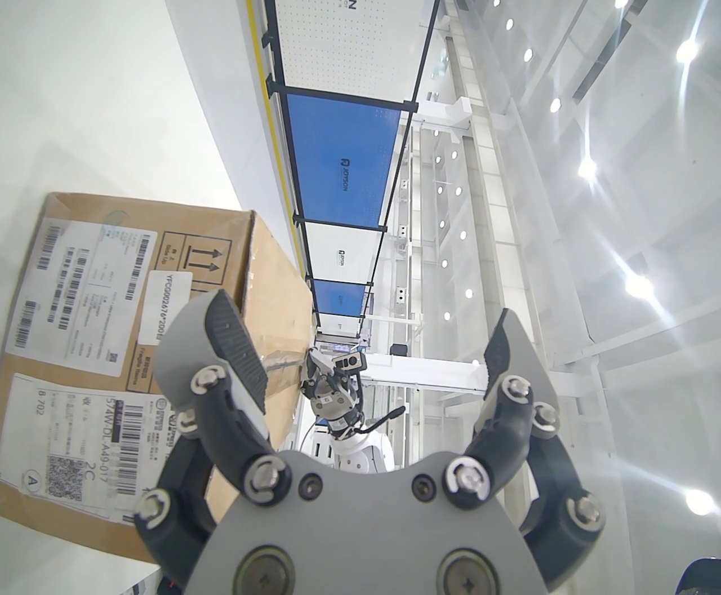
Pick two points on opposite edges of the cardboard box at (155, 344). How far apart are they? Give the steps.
True size ≈ 22.9 cm
Edge pixels: (100, 549), (193, 206)
Size in the image = √((193 − 100)² + (549 − 206)²) = 355 px
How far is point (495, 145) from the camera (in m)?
5.970
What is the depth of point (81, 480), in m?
0.151
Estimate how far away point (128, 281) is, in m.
0.175
